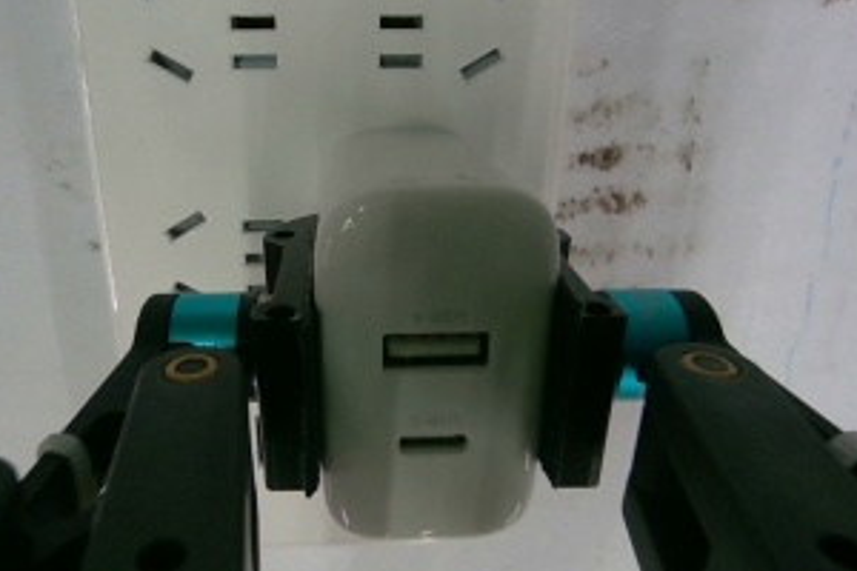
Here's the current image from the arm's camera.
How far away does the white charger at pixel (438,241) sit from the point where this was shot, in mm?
It's roughly 78mm from the lens.
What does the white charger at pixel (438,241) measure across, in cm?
Roughly 3.0cm.
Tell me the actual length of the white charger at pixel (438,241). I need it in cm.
It comes to about 6.7cm.
